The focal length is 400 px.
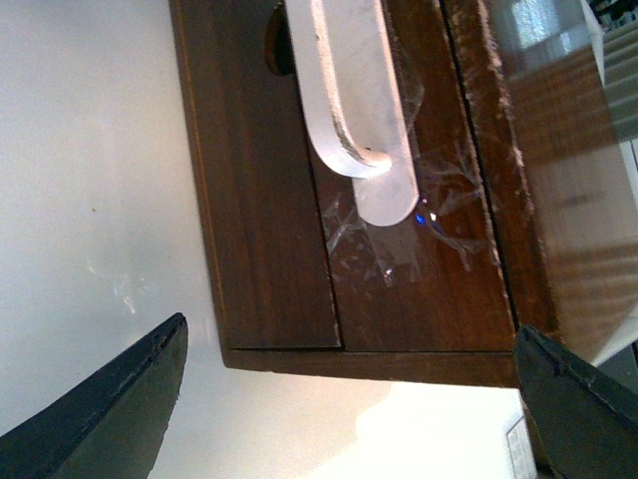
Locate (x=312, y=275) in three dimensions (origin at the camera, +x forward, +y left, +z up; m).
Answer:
(0.198, 0.003, -0.016)

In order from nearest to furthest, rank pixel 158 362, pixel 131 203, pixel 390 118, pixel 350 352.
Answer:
1. pixel 158 362
2. pixel 390 118
3. pixel 350 352
4. pixel 131 203

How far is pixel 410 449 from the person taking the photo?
406mm

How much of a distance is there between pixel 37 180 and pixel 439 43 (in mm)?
216

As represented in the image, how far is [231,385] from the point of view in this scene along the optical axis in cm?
27.6

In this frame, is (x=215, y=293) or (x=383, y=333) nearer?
(x=383, y=333)

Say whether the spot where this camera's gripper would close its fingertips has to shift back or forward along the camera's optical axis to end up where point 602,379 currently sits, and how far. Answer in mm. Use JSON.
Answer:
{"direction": "back", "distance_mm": 21}

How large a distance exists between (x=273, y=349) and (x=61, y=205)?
146 millimetres

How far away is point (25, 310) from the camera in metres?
0.20

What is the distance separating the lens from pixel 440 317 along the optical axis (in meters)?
0.15

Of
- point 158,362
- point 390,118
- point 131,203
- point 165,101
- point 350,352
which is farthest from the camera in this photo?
point 165,101

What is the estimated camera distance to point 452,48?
5.60 inches

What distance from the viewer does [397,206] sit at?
0.16 metres

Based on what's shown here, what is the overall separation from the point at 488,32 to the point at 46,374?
0.25 metres

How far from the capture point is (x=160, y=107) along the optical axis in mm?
278

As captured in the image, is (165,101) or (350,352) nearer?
(350,352)

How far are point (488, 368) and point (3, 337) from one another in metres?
0.22

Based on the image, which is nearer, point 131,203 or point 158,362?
point 158,362

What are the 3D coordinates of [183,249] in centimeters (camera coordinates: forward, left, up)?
(27.0, 9.2, -0.4)

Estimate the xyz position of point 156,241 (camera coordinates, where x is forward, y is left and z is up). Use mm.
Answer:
(257, 106, 1)

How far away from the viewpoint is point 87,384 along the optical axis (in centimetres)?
7.3

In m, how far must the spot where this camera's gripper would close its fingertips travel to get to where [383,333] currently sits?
0.07

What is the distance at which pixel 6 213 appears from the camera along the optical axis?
0.673ft

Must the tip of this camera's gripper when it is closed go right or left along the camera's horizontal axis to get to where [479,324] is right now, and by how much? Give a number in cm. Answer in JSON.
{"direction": "right", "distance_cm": 4.9}

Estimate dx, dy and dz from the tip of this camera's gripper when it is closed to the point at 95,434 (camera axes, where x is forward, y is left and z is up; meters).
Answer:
(-0.035, 0.045, -0.009)

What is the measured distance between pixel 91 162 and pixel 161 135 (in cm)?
5.2

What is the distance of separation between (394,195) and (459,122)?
0.117 ft
